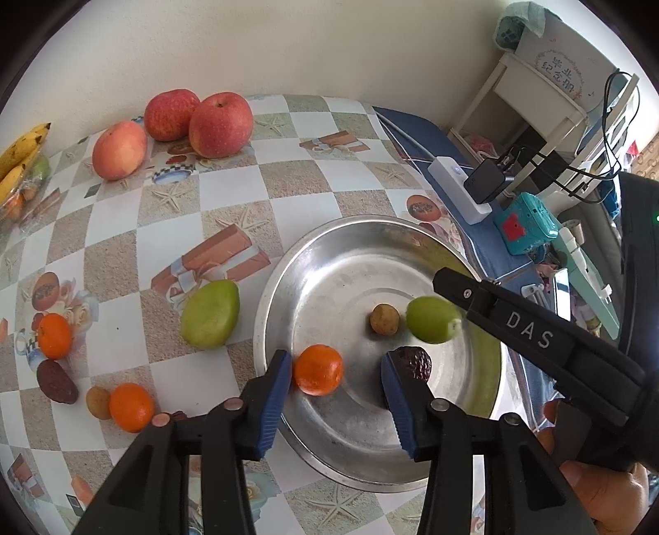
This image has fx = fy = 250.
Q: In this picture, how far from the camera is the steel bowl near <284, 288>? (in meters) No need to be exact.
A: 0.18 meters
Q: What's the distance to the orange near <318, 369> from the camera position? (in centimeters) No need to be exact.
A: 16 centimeters
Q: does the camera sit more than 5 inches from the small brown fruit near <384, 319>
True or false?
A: true
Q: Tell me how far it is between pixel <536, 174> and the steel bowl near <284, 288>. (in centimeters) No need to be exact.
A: 78 centimeters
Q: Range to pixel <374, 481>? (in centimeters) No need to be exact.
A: 13 centimeters
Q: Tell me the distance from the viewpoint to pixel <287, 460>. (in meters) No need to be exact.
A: 0.15 meters
